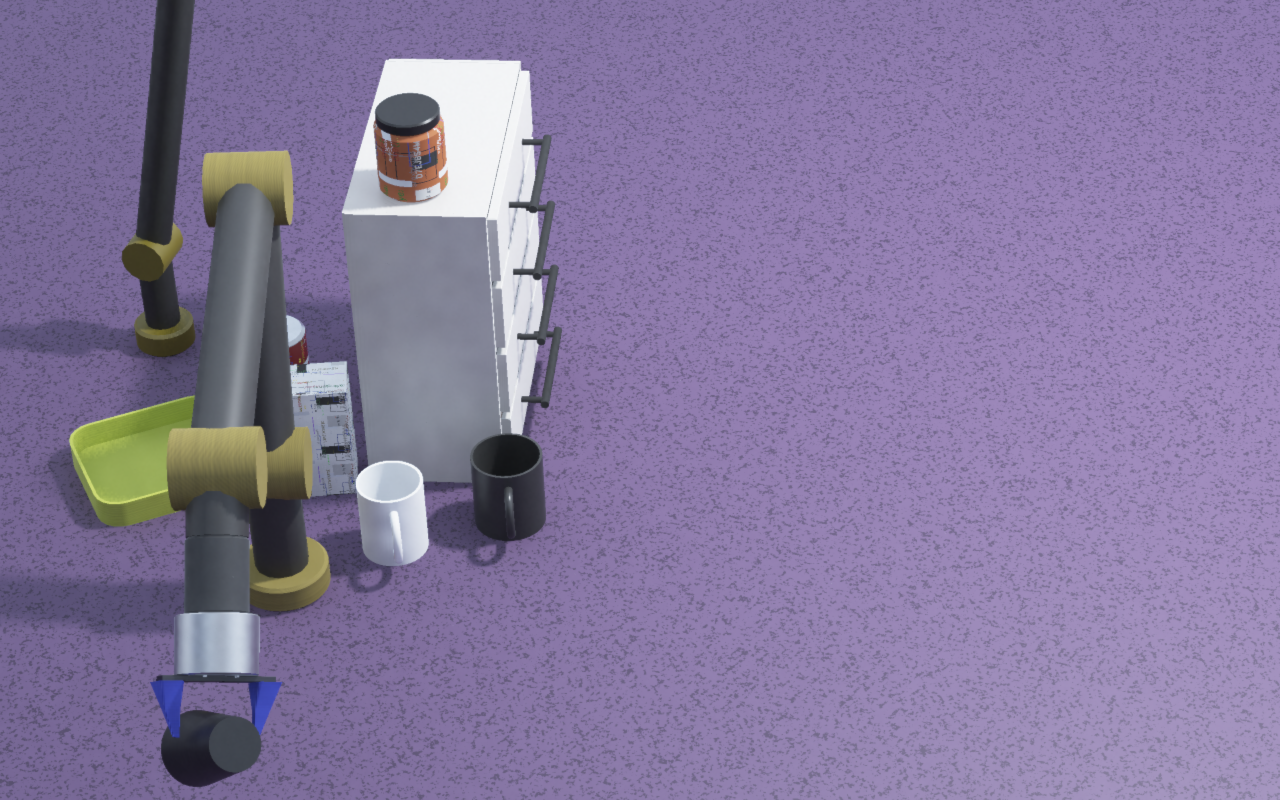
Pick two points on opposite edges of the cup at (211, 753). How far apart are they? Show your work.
Real size ≈ 7.3 cm
Endpoints: (211, 712), (211, 784)
Size in pixels = 784 − 712 = 72 px
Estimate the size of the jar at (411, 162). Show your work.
Real size ≈ 12.5 cm
Endpoints: (406, 93), (414, 201)
Size in pixels = √((414 − 406)² + (201 − 93)²) = 108 px
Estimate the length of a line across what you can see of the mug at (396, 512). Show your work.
Real size ≈ 7.7 cm
Endpoints: (359, 516), (425, 510)
Size in pixels = √((425 − 359)² + (516 − 510)²) = 66 px
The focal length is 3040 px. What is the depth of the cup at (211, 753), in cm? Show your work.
Depth = focal length × real size / size in pixels = 3040 × 7.3 / 72 = 308.2 cm
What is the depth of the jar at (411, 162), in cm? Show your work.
Depth = focal length × real size / size in pixels = 3040 × 12.5 / 108 = 351.9 cm
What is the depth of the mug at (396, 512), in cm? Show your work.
Depth = focal length × real size / size in pixels = 3040 × 7.7 / 66 = 354.7 cm
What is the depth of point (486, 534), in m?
3.646
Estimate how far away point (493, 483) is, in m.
3.589
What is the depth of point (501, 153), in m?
3.614
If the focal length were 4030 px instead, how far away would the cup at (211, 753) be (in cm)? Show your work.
Depth = focal length × real size / size in pixels = 4030 × 7.3 / 72 = 408.6 cm
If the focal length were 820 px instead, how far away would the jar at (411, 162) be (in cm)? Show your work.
Depth = focal length × real size / size in pixels = 820 × 12.5 / 108 = 94.9 cm
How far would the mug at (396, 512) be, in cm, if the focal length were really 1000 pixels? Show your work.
Depth = focal length × real size / size in pixels = 1000 × 7.7 / 66 = 116.7 cm
